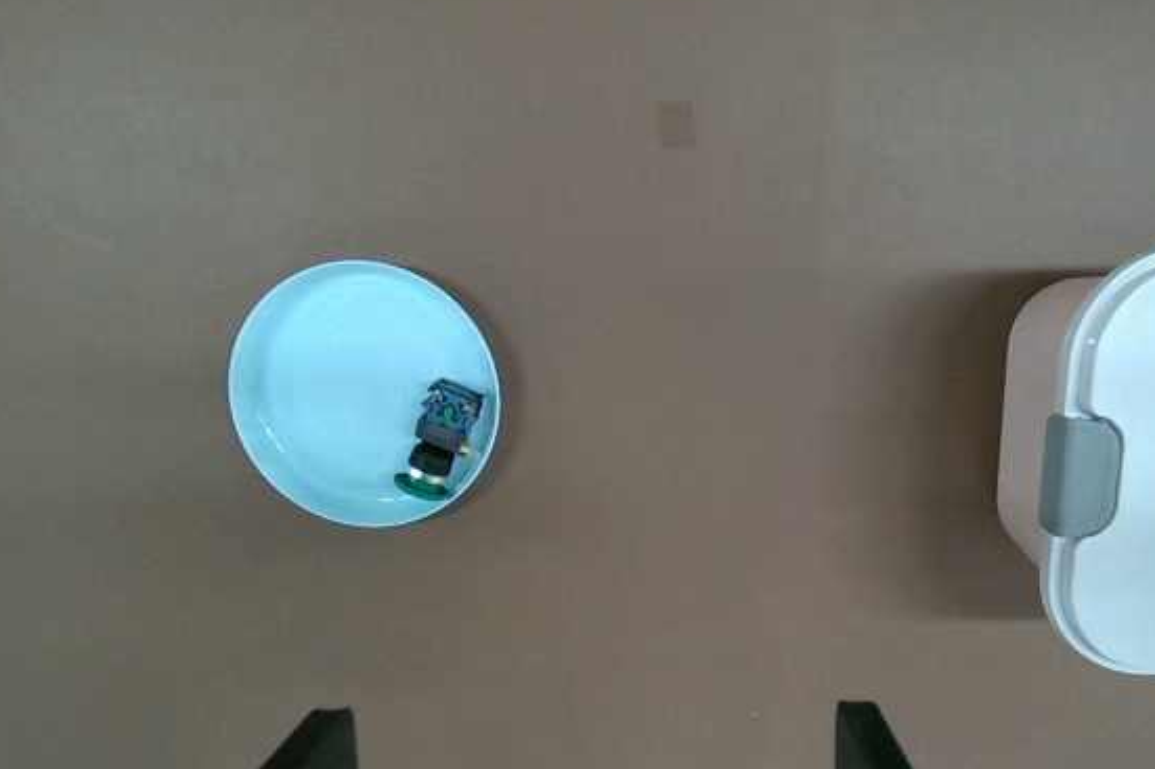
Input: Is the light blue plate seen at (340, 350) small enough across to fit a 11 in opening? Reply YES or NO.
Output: YES
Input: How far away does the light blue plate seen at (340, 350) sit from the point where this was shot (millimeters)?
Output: 560 mm
